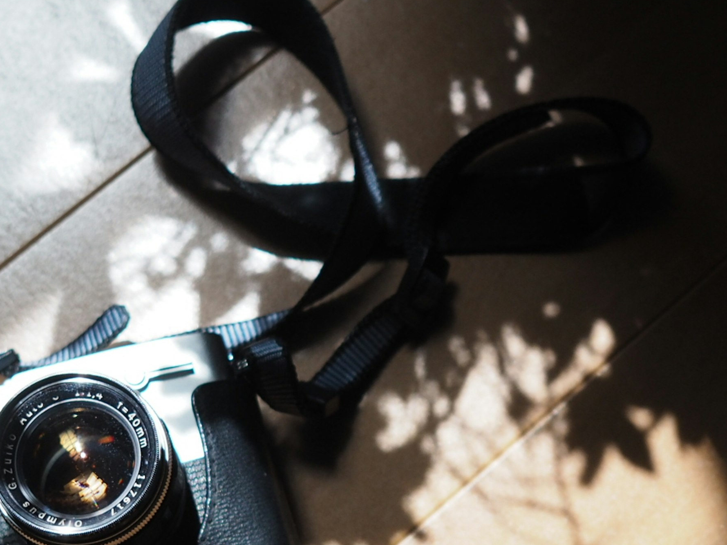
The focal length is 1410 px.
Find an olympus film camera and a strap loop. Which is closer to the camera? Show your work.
Olympus film camera: at (45, 511), depth ≈ 36.6 cm
Strap loop: at (373, 197), depth ≈ 45.1 cm
Comparison: 36.6 < 45.1
Closer: olympus film camera
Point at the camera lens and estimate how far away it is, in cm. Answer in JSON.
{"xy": [84, 472], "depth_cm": 38.1}
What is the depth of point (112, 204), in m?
0.460
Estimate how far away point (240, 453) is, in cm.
39.3
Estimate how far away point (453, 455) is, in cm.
44.7
